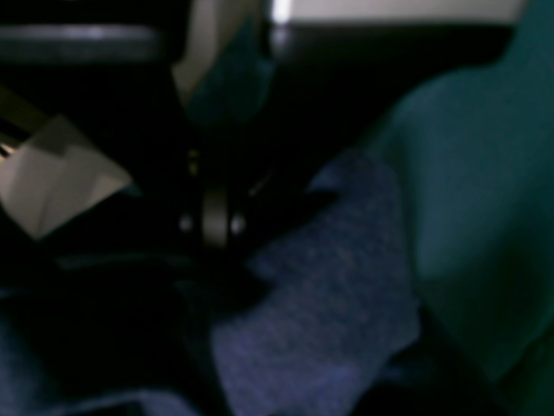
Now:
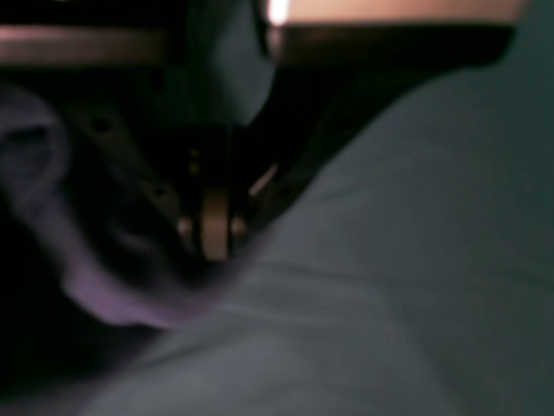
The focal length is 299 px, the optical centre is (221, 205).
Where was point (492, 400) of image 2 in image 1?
out of view
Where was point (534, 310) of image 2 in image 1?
out of view
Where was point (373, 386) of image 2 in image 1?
out of view
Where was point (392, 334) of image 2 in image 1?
out of view
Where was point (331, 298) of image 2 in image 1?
out of view
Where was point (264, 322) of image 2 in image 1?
out of view
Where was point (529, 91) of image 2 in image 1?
out of view
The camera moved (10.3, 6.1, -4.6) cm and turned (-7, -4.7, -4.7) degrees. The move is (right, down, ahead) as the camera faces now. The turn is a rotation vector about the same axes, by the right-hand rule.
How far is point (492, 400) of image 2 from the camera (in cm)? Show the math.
Match in image 1: out of view, so can't triangulate
Estimated depth ≈ 14.7 cm
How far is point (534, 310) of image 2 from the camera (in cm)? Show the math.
Match in image 1: out of view, so can't triangulate
Estimated depth ≈ 14.6 cm
